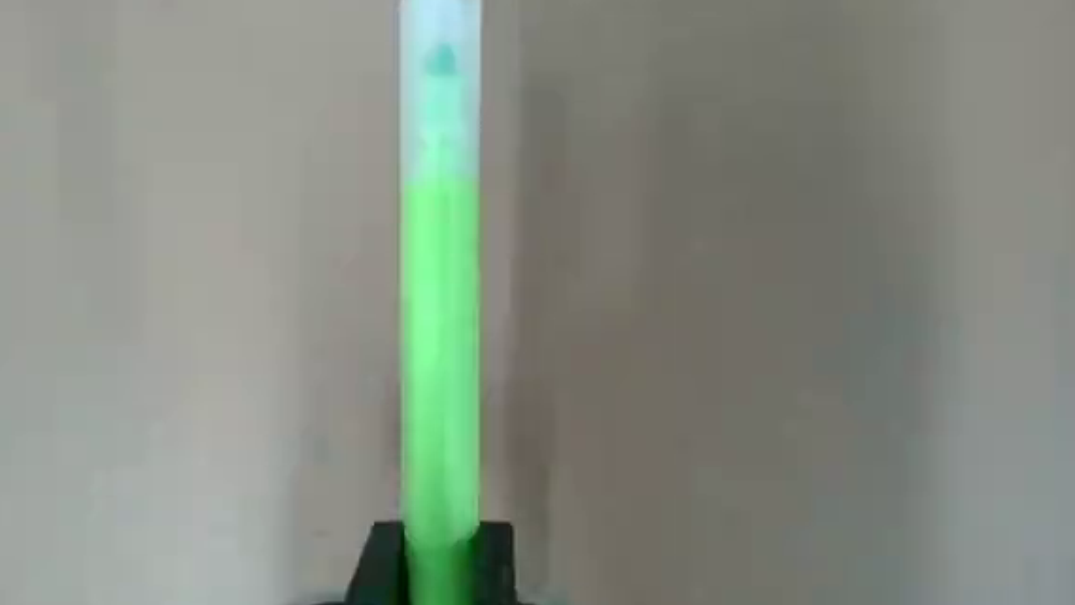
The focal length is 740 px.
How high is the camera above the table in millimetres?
246
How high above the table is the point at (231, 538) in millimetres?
0
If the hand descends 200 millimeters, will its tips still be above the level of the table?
no
